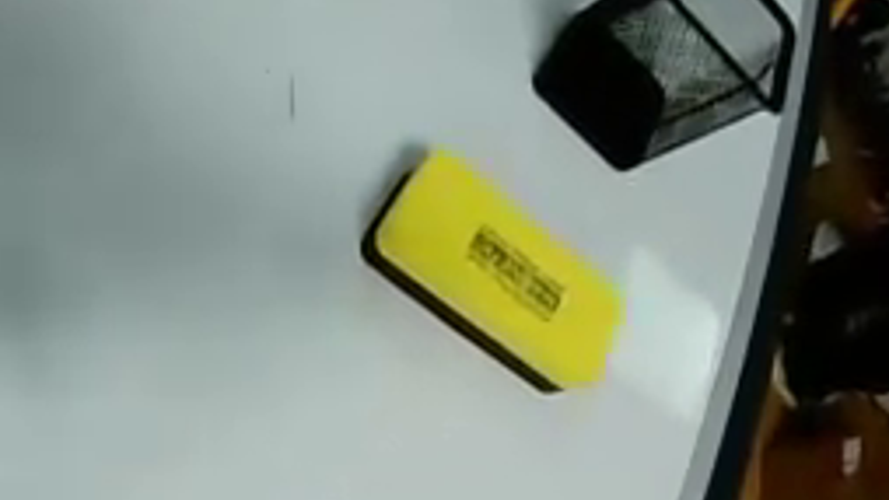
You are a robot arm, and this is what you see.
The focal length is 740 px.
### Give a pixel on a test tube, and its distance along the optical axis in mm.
I can't spot any test tube.

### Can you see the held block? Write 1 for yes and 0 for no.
0

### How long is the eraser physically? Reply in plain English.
Maybe 112 mm.

